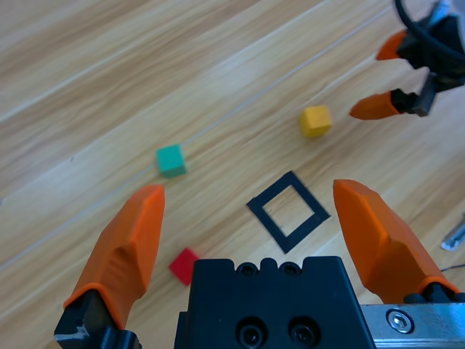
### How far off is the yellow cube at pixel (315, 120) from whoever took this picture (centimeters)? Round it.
49

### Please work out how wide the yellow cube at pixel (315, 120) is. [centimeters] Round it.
5

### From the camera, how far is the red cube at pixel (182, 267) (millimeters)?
411

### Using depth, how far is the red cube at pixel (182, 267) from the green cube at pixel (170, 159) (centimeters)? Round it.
17

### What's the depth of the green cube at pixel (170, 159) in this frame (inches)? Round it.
18

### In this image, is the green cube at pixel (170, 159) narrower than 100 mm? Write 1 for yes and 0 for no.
1

